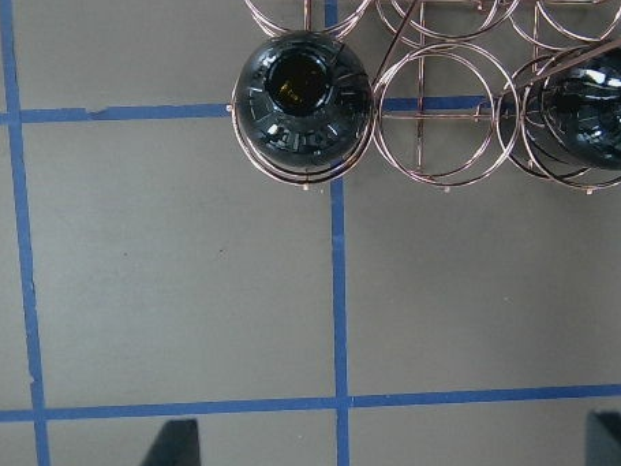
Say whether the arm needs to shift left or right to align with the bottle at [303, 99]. Relative to the gripper, the bottle at [303, 99] is on the left.
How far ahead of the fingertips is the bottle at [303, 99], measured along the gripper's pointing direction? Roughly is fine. The axial distance from the jaws to the bottle at [303, 99] is 83 millimetres.
